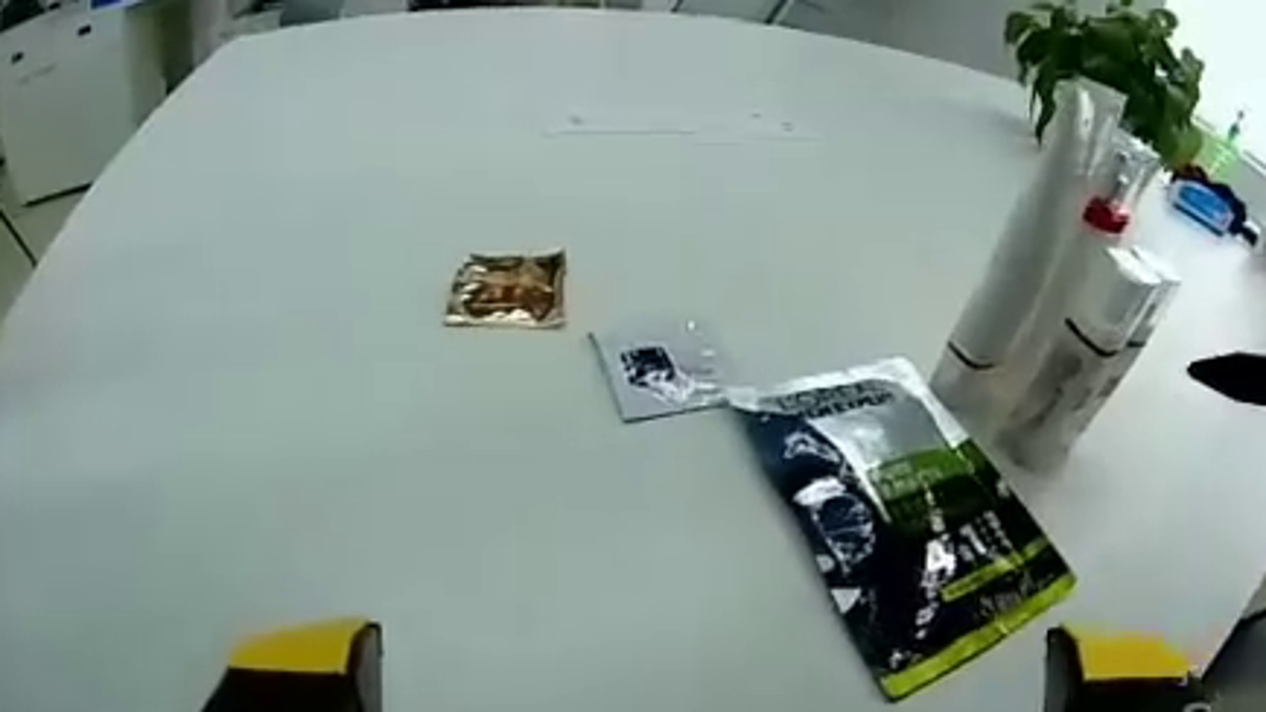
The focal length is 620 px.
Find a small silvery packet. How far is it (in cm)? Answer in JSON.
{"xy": [669, 369], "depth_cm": 30.5}
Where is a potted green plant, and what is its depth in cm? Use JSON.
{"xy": [1121, 48], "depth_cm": 70.0}
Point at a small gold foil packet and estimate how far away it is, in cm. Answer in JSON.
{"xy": [500, 290], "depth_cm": 32.5}
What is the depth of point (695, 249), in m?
0.40
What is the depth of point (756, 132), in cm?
58.8
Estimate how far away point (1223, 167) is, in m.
1.13
